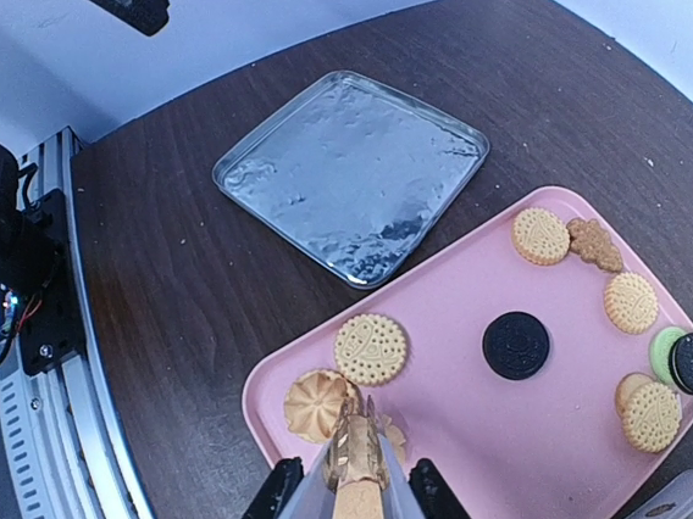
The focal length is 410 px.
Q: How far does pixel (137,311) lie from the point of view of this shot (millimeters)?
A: 301mm
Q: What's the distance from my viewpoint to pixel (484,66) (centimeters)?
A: 41.0cm
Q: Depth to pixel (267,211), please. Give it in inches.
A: 13.1in
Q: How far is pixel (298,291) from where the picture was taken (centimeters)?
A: 29.9cm
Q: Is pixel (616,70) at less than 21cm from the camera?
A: No
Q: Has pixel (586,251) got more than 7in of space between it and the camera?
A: Yes
